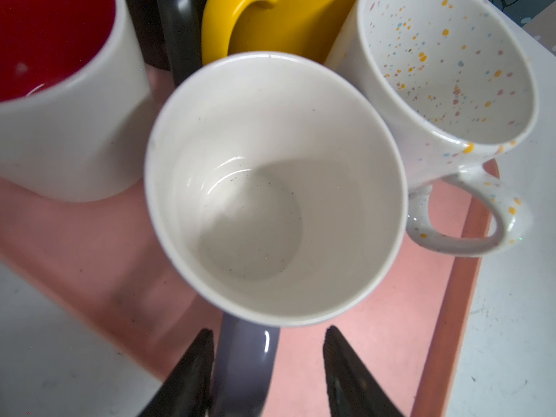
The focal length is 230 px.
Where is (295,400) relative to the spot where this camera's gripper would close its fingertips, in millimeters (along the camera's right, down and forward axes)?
(14, 54, 42)

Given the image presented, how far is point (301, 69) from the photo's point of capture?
3.50 inches

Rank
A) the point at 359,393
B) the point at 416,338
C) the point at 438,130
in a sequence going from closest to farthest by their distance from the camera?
the point at 359,393 < the point at 438,130 < the point at 416,338

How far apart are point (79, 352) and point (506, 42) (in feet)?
0.842

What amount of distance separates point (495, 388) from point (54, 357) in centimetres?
27.7

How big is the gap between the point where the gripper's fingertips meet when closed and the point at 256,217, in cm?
7.2

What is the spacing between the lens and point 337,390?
3.23 inches

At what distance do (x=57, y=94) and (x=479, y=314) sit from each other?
10.75 inches

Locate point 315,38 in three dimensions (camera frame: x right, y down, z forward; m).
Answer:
(0.020, -0.087, 0.127)

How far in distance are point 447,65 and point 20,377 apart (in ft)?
0.887

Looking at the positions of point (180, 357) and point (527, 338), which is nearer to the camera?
point (180, 357)

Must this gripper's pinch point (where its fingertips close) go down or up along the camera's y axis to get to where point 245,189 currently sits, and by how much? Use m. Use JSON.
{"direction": "up", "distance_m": 0.060}

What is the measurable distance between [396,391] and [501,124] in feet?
0.500

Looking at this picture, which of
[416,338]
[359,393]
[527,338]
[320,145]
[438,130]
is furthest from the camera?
[527,338]

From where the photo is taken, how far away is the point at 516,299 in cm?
20.0

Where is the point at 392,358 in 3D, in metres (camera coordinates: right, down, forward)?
(0.074, 0.091, 0.158)

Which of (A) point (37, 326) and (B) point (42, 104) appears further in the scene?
(A) point (37, 326)

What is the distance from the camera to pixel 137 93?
99mm

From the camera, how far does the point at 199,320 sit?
5.26 inches

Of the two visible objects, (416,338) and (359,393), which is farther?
(416,338)

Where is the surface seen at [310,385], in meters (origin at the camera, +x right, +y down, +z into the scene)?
(0.019, 0.097, 0.141)

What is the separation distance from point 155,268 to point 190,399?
83mm

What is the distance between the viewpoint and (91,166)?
0.335 ft

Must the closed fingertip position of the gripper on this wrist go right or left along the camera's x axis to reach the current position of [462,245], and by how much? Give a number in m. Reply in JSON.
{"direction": "right", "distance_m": 0.091}

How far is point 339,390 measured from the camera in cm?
8.0

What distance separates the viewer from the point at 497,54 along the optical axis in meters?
0.120

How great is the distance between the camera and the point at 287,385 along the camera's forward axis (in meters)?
0.138
